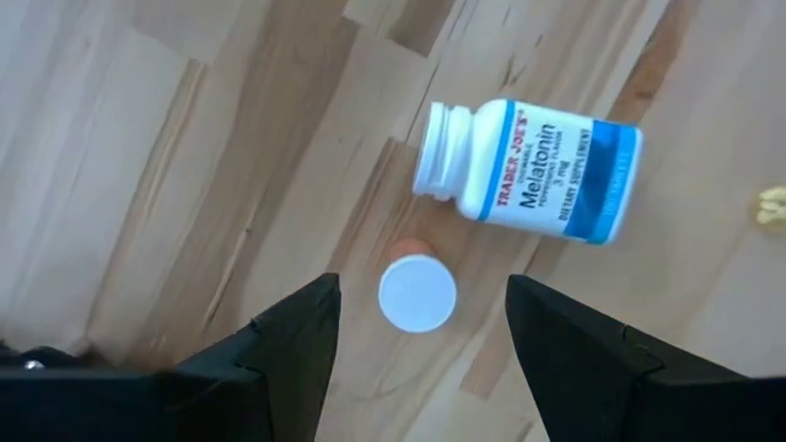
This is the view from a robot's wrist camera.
Plotting raw top-origin pixel (x, y) centers on a standard y-up chart, which point sits nearer the chart's top, the white blue-labelled bottle at (533, 165) or the white cap at (419, 283)?
The white cap
If the gripper pushed the white blue-labelled bottle at (533, 165) sideways away from itself, which way would the white blue-labelled bottle at (533, 165) slide, left or right, from the camera's view?
Right
Should a person facing the camera turn right to look at the white blue-labelled bottle at (533, 165)?
No
